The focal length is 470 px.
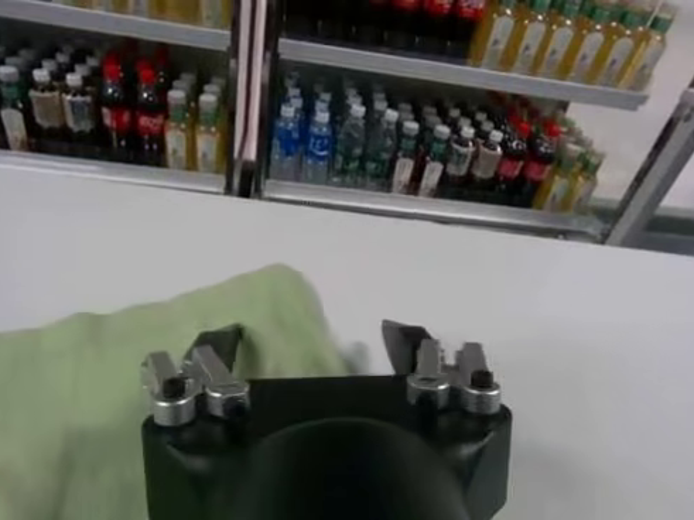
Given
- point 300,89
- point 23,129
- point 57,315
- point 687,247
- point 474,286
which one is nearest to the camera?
point 57,315

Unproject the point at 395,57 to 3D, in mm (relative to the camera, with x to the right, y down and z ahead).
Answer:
(102, -436, 1016)

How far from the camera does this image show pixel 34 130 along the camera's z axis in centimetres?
106.2

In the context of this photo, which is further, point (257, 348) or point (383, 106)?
point (383, 106)

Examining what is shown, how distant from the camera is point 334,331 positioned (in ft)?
0.736

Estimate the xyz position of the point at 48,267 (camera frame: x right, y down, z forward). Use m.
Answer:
(-0.144, 0.004, 0.219)

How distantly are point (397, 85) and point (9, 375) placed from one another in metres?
1.276

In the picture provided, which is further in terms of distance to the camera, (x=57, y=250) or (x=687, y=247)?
(x=687, y=247)

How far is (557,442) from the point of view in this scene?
0.198 metres

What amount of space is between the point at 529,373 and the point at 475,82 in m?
0.990

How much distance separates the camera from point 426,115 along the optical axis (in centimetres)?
122.7

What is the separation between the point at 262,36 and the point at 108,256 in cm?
80.2

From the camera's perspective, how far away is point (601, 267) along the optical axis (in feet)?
1.059

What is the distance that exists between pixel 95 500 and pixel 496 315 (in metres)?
0.203

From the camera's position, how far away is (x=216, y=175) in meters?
1.118

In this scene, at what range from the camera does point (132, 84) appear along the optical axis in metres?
1.058

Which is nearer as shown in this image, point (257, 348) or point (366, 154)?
point (257, 348)

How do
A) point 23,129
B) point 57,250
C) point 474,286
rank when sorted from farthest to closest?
point 23,129 → point 474,286 → point 57,250

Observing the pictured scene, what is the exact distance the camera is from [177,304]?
0.217 meters

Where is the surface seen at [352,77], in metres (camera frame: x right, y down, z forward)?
(0.014, -0.496, 1.277)

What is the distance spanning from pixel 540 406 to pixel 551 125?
3.785 ft

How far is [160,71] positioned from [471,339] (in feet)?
3.526

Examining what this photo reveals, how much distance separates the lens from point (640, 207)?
1.108 m
